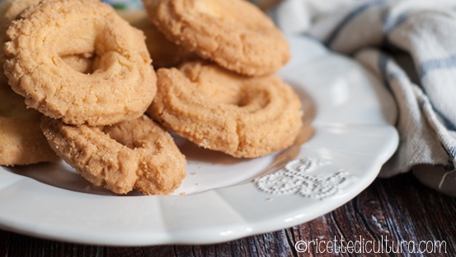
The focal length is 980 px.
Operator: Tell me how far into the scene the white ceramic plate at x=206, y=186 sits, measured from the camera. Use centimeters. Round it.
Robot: ~39 cm.
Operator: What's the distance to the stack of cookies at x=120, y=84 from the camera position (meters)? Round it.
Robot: ~0.38 m.
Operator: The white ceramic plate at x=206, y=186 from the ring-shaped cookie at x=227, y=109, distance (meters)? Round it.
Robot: ~0.03 m.
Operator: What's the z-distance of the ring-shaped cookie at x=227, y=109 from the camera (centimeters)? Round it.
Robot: ~40 cm.
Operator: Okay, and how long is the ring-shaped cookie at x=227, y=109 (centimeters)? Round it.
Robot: ~6 cm.
